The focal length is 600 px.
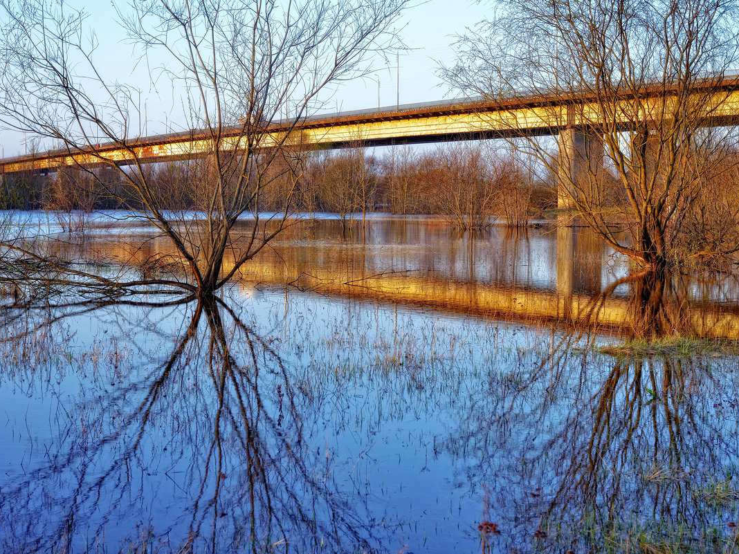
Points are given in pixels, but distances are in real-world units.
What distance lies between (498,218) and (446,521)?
4561 centimetres

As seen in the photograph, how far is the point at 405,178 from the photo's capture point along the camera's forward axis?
50.7 meters

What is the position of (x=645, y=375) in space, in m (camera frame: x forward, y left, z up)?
(7.01, -3.18, -1.14)

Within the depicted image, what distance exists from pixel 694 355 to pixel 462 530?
5.34m

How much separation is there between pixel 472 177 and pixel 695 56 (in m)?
21.8

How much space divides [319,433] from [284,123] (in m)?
8.62

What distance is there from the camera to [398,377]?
723cm

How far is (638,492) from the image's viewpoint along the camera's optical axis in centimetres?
420

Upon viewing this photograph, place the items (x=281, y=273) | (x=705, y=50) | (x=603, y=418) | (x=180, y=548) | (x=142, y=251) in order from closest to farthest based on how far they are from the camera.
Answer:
(x=180, y=548) → (x=603, y=418) → (x=705, y=50) → (x=281, y=273) → (x=142, y=251)

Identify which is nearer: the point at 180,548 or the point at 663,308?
the point at 180,548

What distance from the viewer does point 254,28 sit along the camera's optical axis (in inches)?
420

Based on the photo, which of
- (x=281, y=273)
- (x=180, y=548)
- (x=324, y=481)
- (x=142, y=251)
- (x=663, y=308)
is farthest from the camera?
(x=142, y=251)

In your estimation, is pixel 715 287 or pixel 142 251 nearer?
pixel 715 287

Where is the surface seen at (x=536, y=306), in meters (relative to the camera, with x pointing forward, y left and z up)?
(12.23, -3.36, -0.60)

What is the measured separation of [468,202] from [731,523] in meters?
34.2

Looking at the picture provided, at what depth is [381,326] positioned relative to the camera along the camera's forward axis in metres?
10.2

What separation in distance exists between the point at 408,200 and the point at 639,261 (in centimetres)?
4474

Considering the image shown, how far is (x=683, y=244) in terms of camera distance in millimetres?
17702

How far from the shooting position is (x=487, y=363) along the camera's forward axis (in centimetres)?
777

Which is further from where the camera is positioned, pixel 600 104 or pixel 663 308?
pixel 600 104

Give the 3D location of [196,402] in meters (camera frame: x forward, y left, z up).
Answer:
(6.18, 1.80, -1.30)

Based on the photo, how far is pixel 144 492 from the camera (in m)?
4.31

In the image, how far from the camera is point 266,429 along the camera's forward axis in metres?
5.48
